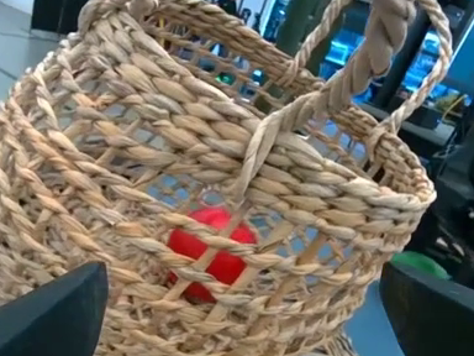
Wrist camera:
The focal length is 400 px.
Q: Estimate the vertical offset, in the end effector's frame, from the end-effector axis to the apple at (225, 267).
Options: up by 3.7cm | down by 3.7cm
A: down by 3.7cm
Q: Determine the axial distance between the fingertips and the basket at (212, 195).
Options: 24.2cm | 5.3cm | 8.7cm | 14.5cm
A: 8.7cm
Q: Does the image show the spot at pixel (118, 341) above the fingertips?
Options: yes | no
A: no
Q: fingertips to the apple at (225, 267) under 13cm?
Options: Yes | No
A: Yes
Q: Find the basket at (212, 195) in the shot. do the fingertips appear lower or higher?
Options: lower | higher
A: lower
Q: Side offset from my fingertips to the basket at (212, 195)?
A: left by 0.6cm
